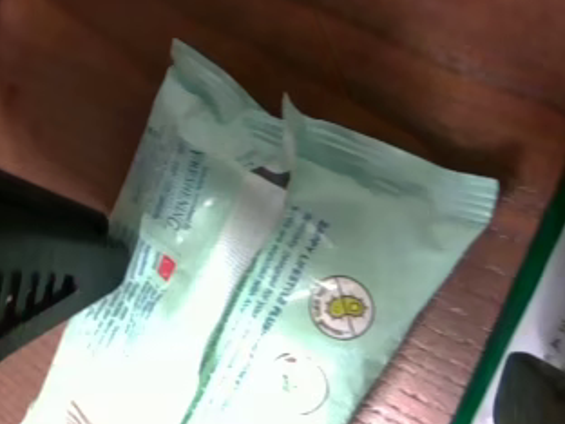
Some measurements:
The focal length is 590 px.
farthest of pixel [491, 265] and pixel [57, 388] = Pixel [57, 388].
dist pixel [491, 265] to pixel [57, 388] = 11 cm.
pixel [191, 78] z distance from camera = 14 cm.
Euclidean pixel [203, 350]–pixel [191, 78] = 6 cm.
